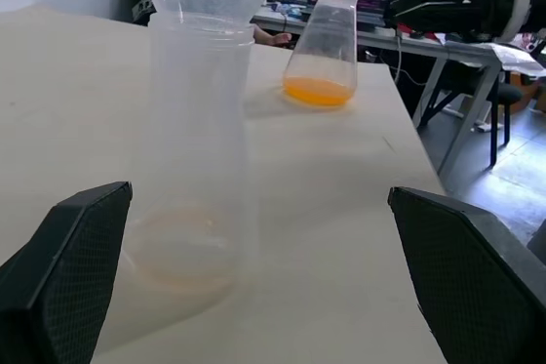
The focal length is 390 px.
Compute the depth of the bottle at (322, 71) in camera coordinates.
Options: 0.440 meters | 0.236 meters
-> 0.440 meters
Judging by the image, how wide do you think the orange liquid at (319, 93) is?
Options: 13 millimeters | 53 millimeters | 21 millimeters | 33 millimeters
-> 33 millimeters
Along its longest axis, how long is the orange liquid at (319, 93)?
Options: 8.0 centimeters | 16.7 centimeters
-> 8.0 centimeters
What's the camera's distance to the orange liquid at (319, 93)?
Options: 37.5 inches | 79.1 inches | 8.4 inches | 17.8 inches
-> 17.8 inches
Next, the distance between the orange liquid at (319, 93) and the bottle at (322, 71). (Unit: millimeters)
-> 26 millimeters
